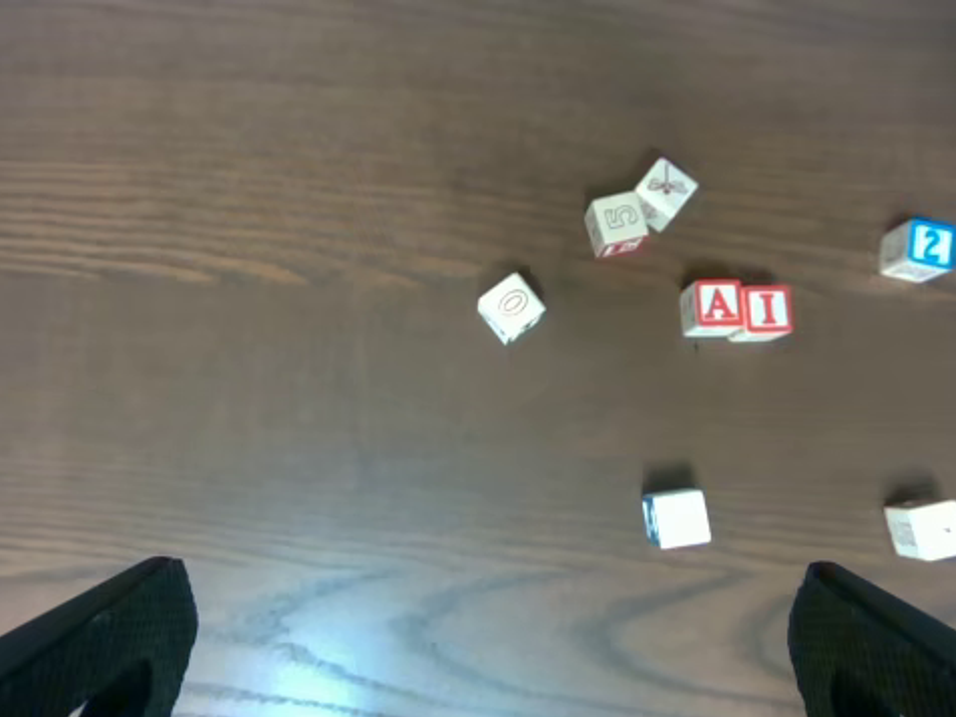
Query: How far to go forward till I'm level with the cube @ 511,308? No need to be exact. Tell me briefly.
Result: Around 12 inches forward.
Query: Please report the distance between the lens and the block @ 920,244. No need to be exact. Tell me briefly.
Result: 16 inches.
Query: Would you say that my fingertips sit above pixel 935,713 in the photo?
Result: Yes.
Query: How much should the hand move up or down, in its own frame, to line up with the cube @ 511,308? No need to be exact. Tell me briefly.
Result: Go 3 inches down.
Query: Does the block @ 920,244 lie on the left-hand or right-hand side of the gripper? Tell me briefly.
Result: I'd say right.
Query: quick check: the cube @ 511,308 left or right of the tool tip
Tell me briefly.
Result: That's right.
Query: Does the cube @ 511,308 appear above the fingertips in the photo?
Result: Yes.
